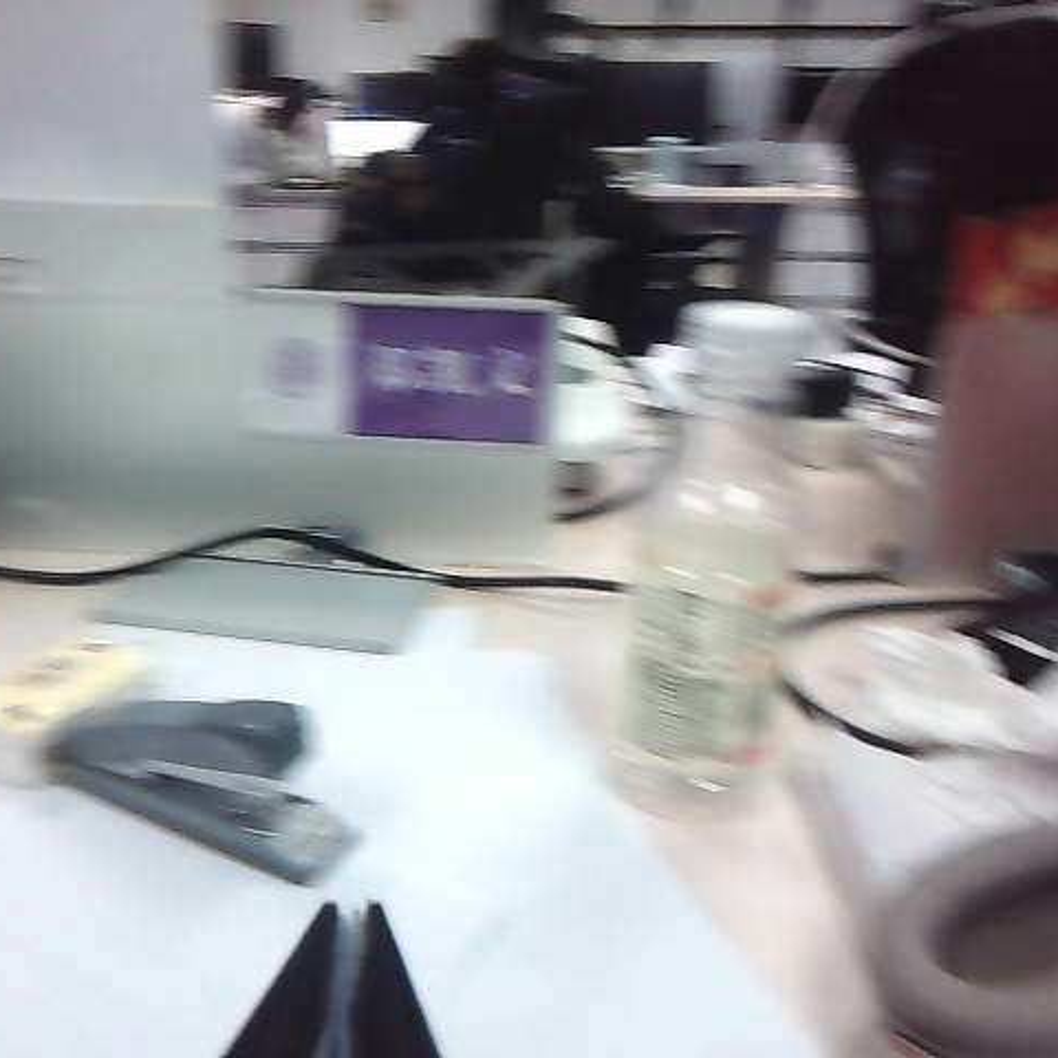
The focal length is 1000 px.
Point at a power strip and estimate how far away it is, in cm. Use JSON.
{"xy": [1, 732], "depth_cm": 41.9}
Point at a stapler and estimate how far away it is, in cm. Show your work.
Position in the image: (192, 765)
Opposite edges: (184, 833), (242, 702)
Apparent size = sqrt((242 - 184)^2 + (833 - 702)^2) = 143 px
Physical size ≈ 5.9 cm
Depth = focal length * physical size / apparent size = 1000 * 5.9 / 143 = 41.3 cm
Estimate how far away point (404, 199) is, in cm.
280.1
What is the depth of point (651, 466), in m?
0.82
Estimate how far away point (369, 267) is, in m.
0.77
